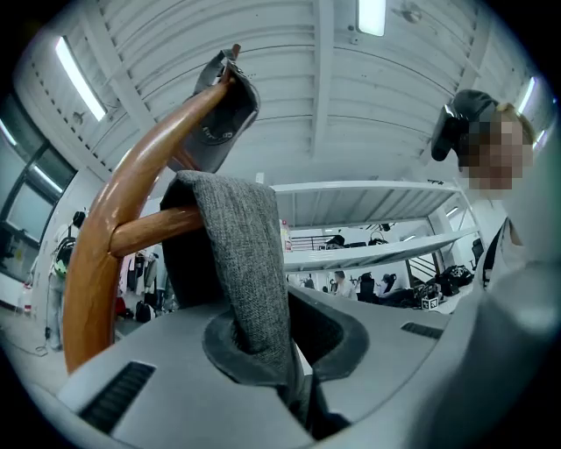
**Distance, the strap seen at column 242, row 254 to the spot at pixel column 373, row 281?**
302.7 cm.

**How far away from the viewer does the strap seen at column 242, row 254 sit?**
6.8 cm.

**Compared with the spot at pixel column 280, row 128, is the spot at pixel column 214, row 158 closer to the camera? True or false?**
True.

